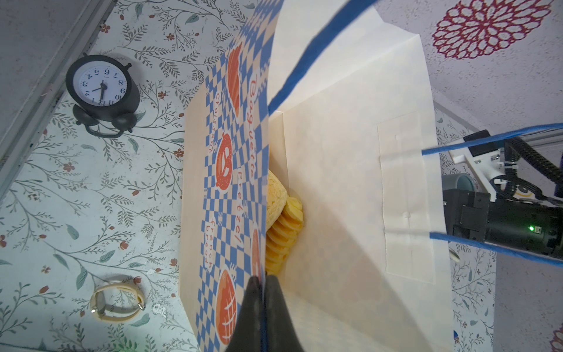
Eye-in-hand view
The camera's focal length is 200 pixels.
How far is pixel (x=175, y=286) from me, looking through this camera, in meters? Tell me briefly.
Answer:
From the lens, pixel (x=175, y=286) is about 0.330 m away.
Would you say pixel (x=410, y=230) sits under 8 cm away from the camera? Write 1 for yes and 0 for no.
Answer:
0
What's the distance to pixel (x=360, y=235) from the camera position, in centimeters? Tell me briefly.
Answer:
The z-distance from the camera to pixel (x=360, y=235) is 21.7 cm.
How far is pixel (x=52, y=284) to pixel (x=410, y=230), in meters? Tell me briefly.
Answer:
distance from pixel (x=52, y=284) to pixel (x=410, y=230) is roughly 0.470 m
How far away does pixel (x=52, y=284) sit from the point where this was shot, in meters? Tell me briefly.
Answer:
Measured from the camera, pixel (x=52, y=284) is 0.286 m away.
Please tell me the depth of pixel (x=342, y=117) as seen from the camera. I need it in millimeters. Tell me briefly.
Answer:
From the lens, pixel (x=342, y=117) is about 237 mm away.
